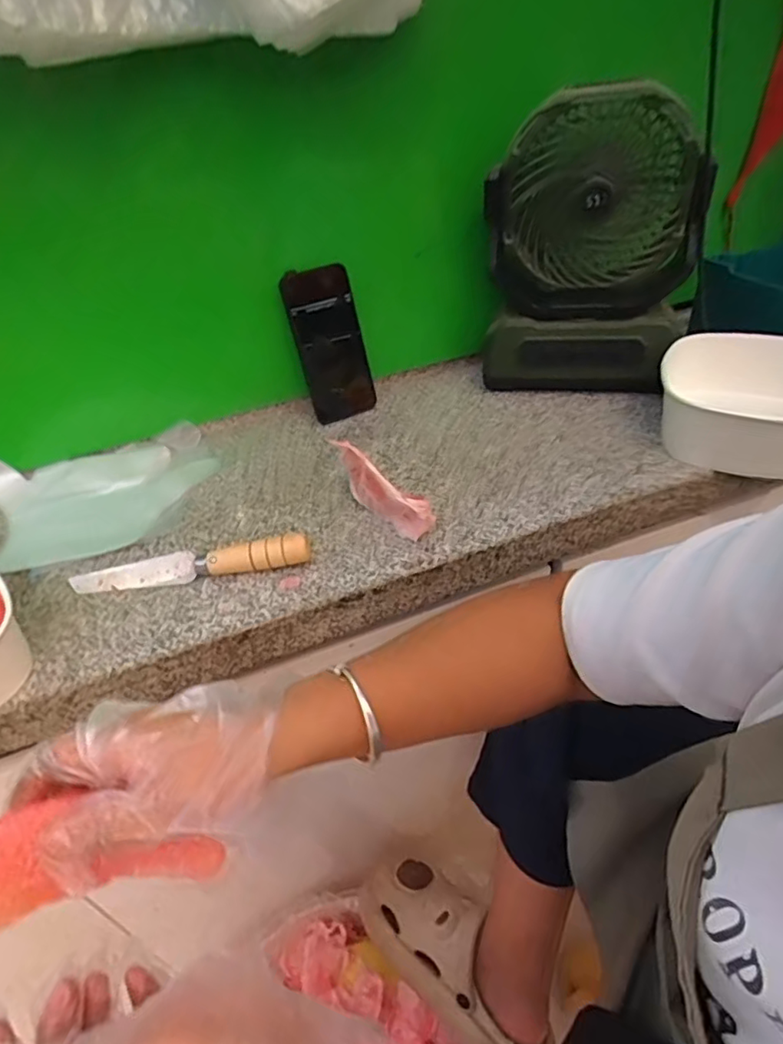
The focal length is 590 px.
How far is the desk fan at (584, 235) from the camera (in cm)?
62.3
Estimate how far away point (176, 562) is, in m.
0.490
